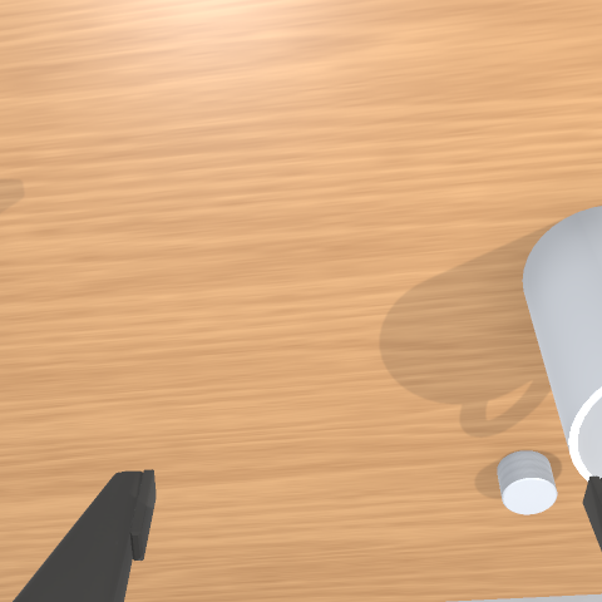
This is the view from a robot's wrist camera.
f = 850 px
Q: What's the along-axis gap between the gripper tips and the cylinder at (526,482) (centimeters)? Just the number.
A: 21.2
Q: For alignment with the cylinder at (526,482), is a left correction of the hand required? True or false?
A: False.
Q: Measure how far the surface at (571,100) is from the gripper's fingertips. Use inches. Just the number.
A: 9.4
